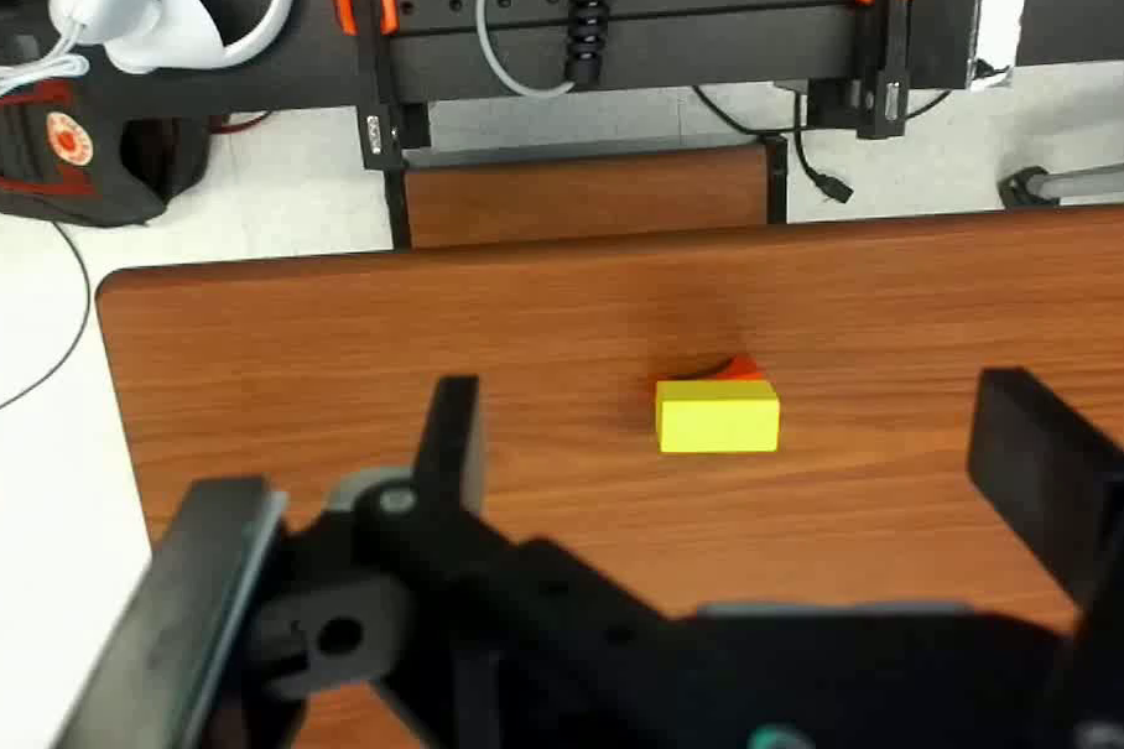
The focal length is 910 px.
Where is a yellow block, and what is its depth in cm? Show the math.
Position in the image: (718, 416)
Opposite edges: (656, 416), (779, 416)
Apparent size = 779 - 656 = 123 px
Actual size: about 6.3 cm
Depth = focal length * actual size / apparent size = 910 * 6.3 / 123 = 46.6 cm
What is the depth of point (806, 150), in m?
1.292
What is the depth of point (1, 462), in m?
1.385
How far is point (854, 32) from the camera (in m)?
0.502
